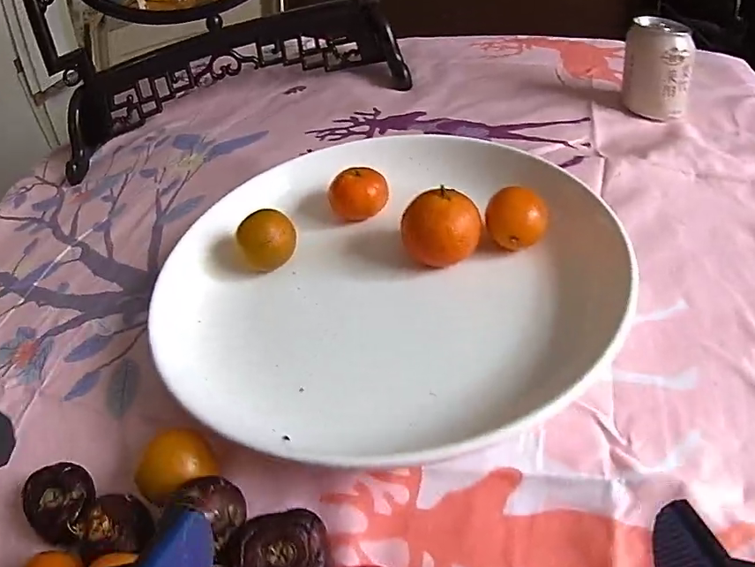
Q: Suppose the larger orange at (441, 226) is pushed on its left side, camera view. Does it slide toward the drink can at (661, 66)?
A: yes
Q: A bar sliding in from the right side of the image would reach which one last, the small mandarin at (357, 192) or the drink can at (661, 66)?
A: the small mandarin
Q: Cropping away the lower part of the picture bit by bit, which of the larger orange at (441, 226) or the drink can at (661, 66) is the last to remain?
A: the drink can
